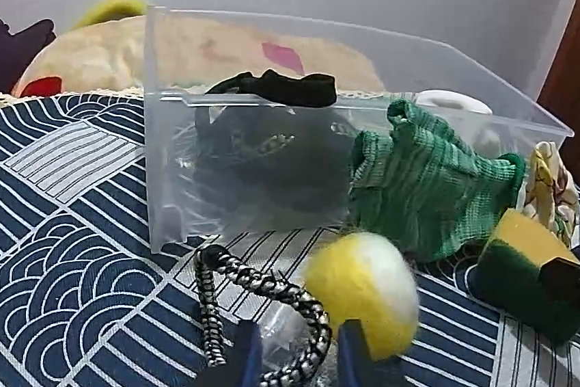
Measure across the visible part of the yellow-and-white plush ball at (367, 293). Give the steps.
Actual size: about 4.7 cm
Endpoints: (335, 241), (404, 352)
Size in pixels = sqrt((404 - 335)^2 + (352 - 241)^2) = 131 px
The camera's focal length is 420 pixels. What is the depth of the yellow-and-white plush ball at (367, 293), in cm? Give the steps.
Depth = focal length * actual size / size in pixels = 420 * 4.7 / 131 = 15.1 cm
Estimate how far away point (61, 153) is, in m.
0.23
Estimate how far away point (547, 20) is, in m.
1.81
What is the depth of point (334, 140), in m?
0.18
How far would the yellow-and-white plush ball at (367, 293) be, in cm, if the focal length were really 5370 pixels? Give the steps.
Depth = focal length * actual size / size in pixels = 5370 * 4.7 / 131 = 192.7 cm
